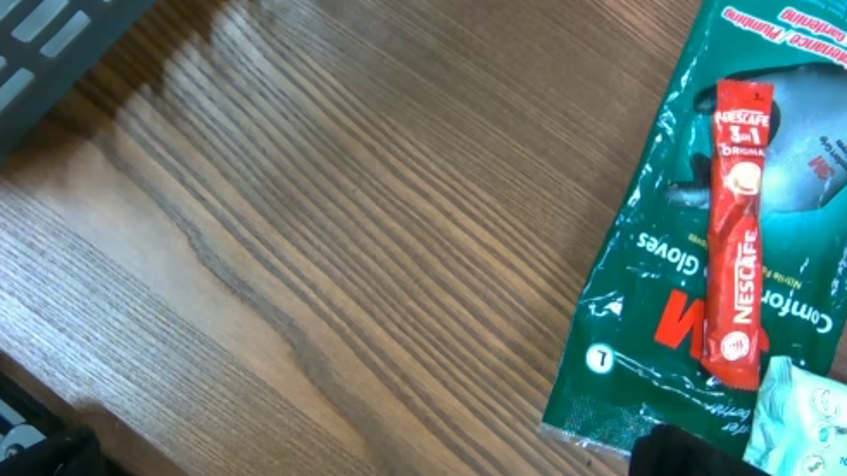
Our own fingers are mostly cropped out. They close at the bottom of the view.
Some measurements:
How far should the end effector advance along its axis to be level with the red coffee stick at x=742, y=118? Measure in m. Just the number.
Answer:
0.214
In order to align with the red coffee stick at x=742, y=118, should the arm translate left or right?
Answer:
right
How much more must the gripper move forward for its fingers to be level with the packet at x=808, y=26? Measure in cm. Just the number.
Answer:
24.0
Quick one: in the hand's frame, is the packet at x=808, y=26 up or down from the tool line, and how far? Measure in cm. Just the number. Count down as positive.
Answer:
-5.4
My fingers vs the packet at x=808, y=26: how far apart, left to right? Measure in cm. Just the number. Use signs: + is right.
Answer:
+22.3
